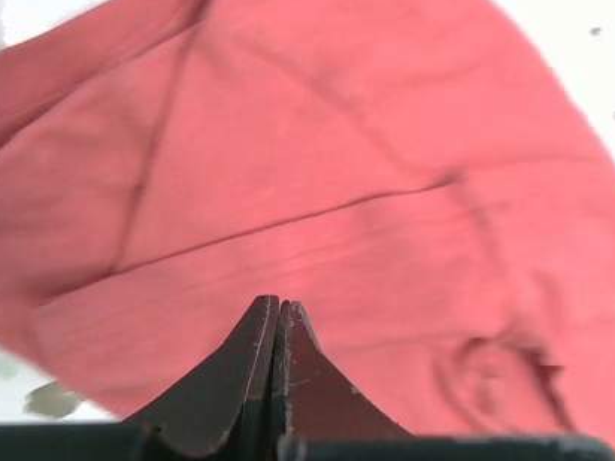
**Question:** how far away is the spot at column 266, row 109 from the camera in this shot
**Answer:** Roughly 23.7cm from the viewpoint.

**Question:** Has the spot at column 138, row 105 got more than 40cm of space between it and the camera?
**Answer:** No.

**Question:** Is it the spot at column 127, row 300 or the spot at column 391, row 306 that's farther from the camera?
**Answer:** The farther one is the spot at column 391, row 306.

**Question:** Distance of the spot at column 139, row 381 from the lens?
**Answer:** About 22.8cm from the camera.

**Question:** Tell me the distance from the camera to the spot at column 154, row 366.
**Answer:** Somewhere near 23.0cm.

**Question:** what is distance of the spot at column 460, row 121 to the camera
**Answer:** 27.4cm or so.

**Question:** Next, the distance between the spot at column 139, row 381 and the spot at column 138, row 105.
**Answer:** Roughly 10.6cm in a straight line.

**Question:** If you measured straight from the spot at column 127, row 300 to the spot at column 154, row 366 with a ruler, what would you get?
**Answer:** Best guess: 2.9cm.

